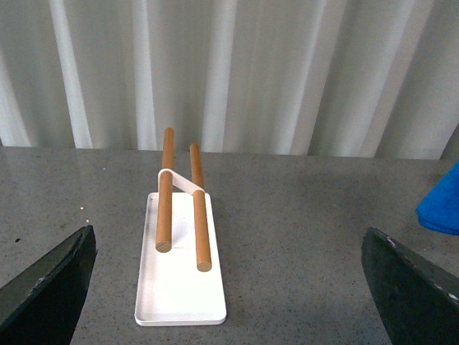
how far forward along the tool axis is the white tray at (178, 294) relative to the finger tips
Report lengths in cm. Looks like 20 cm.
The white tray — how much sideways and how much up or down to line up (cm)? Adjust 3 cm left and 26 cm down.
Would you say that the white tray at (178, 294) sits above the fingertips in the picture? No.
